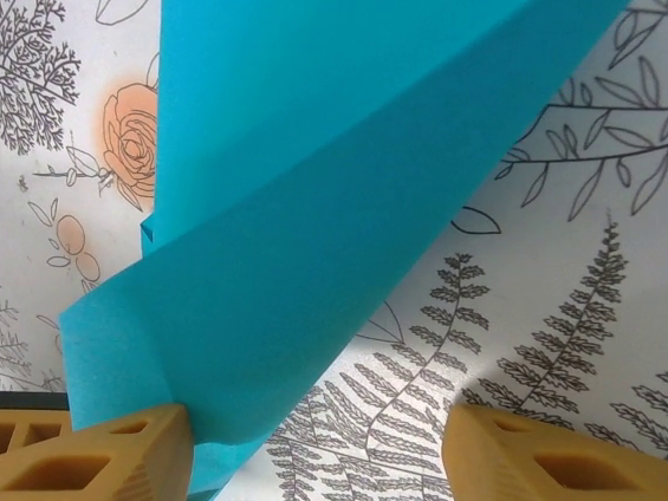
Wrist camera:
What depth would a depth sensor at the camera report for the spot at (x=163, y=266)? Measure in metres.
Roughly 0.077 m.
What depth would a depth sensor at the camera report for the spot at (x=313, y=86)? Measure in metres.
Roughly 0.081 m.
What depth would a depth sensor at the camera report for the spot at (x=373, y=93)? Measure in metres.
Roughly 0.077 m.
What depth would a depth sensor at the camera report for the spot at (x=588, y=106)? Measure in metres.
Roughly 0.067 m.
